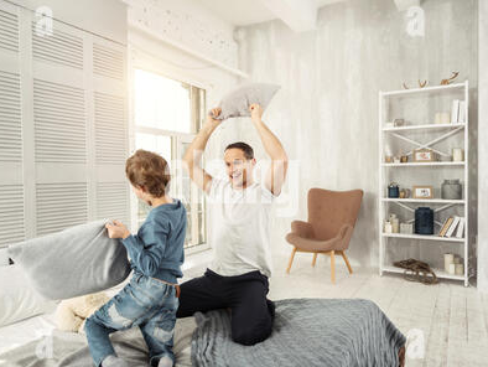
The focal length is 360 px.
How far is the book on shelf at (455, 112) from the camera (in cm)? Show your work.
Endpoints: (456, 99), (454, 123)
Real size ≈ 22.5 cm
Size in pixels = sqrt((456 - 454)^2 + (123 - 99)^2) = 24 px
Depth = focal length * real size / size in pixels = 360 * 22.5 / 24 = 337.5 cm
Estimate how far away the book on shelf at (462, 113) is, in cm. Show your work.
Endpoints: (463, 100), (462, 123)
Real size ≈ 21.0 cm
Size in pixels = sqrt((463 - 462)^2 + (123 - 100)^2) = 23 px
Depth = focal length * real size / size in pixels = 360 * 21.0 / 23 = 328.7 cm
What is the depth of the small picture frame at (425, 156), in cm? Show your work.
Endpoints: (412, 155), (435, 155)
Real size ≈ 22.4 cm
Size in pixels = 435 - 412 = 23 px
Depth = focal length * real size / size in pixels = 360 * 22.4 / 23 = 350.6 cm
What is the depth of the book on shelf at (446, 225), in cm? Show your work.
Endpoints: (451, 216), (440, 236)
Real size ≈ 22.3 cm
Size in pixels = sqrt((451 - 440)^2 + (236 - 216)^2) = 23 px
Depth = focal length * real size / size in pixels = 360 * 22.3 / 23 = 349.0 cm
